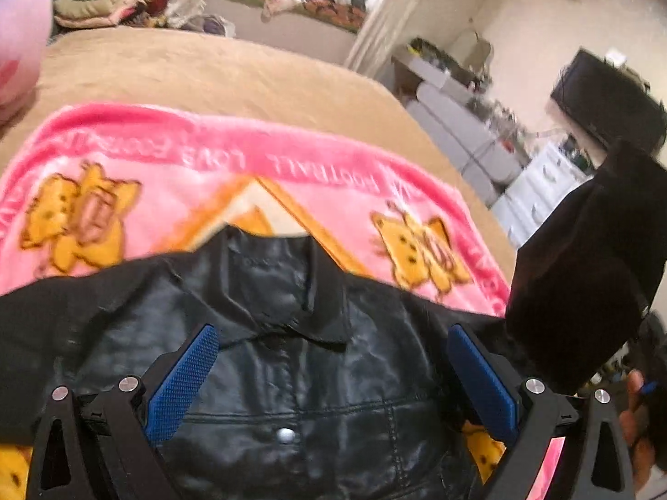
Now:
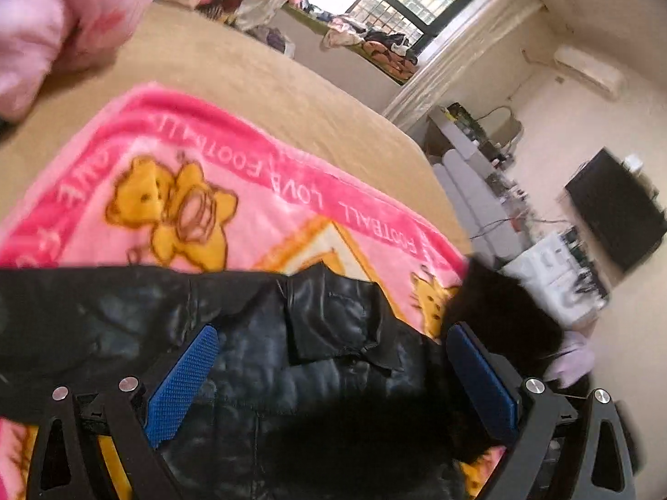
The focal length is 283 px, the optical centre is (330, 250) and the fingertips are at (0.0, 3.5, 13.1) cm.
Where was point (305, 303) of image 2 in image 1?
[202, 281]
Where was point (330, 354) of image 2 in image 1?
[242, 336]
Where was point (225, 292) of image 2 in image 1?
[107, 288]
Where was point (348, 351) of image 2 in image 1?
[270, 329]
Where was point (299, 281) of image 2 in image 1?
[195, 257]
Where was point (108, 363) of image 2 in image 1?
[16, 380]
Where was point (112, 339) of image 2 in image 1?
[19, 358]
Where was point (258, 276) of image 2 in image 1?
[151, 261]
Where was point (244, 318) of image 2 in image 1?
[130, 312]
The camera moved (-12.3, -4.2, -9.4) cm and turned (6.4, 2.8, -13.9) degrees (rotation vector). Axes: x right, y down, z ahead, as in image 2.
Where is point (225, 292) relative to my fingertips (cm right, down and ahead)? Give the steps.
Match in image 1: (107, 288)
Lens distortion: too large to triangulate
Estimated depth ≈ 29.6 cm
Right of the camera ≈ -11.5 cm
Down from the camera ≈ 4.7 cm
Offset = (right, down, depth) - fingertips = (-11.5, 4.7, 29.6) - (0.0, 3.5, 13.1) = (-11.5, 1.2, 16.5) cm
Between the fingers? no
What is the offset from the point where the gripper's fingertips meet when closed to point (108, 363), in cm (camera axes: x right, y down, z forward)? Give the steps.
Match in image 1: (16, 380)
Lens distortion: too large to triangulate
Estimated depth ≈ 17.9 cm
Right of the camera ≈ -19.8 cm
Down from the camera ≈ 10.1 cm
Offset = (right, down, depth) - fingertips = (-19.8, 10.1, 17.9) - (0.0, 3.5, 13.1) = (-19.8, 6.6, 4.8) cm
Between the fingers? no
